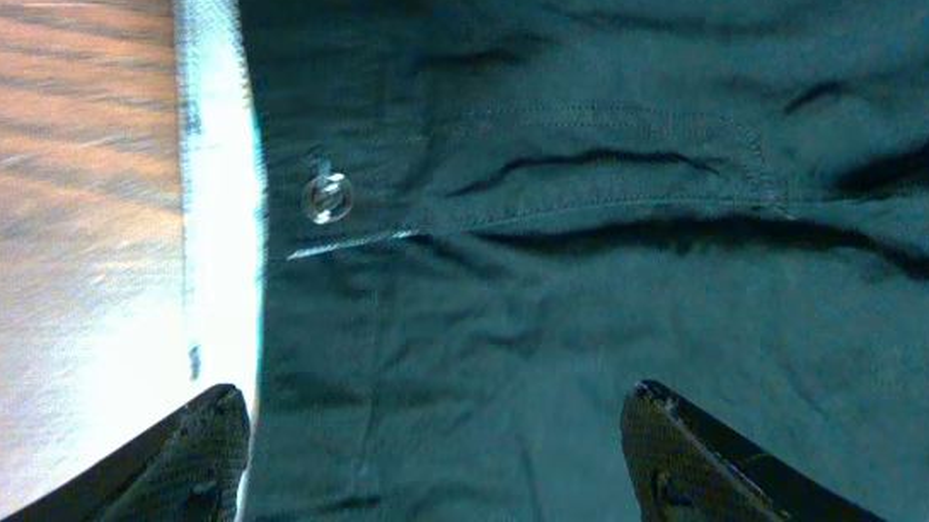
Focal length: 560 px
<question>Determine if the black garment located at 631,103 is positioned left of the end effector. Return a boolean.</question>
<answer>false</answer>
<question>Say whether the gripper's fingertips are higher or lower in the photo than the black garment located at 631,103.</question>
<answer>In the photo, the gripper's fingertips appear lower than the black garment located at 631,103.</answer>
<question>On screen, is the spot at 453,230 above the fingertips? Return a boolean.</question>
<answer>True.</answer>
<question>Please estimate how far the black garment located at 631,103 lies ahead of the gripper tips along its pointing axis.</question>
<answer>The fingertips would draw even with the black garment located at 631,103 after a forward move of 5.6 in.</answer>
